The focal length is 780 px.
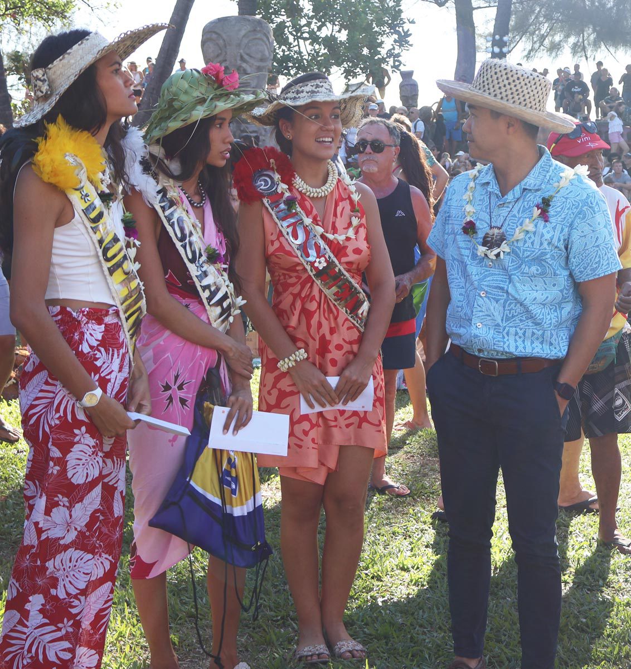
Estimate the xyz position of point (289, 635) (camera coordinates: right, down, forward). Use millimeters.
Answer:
(-113, 1288, 3348)

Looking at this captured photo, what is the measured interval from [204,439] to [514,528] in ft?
3.81

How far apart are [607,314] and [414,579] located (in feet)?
5.73

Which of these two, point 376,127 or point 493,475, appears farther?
point 376,127

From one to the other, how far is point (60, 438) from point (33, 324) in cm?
36

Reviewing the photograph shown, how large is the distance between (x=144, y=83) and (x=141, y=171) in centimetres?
1234

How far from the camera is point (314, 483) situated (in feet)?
10.5

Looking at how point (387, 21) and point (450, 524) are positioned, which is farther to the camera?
point (387, 21)

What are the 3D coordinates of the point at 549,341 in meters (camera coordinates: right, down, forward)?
(0.82, 0.02, 2.75)

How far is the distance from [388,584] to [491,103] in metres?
2.30

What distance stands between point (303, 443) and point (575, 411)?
5.86 ft

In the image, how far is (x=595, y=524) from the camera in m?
4.45

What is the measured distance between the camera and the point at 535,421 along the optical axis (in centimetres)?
270

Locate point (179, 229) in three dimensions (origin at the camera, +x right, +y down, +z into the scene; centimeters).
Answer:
(-48, -36, 272)

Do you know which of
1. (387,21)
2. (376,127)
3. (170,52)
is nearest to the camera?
(376,127)

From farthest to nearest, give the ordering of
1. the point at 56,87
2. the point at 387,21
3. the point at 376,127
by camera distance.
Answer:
1. the point at 387,21
2. the point at 376,127
3. the point at 56,87

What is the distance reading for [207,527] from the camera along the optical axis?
268 centimetres

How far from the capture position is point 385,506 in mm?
4812

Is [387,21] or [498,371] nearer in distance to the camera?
[498,371]

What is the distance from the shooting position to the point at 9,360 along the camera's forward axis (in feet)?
16.3

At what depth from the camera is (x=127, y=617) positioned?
11.2 ft

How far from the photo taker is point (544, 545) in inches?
109

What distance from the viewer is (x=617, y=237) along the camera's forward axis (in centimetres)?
403
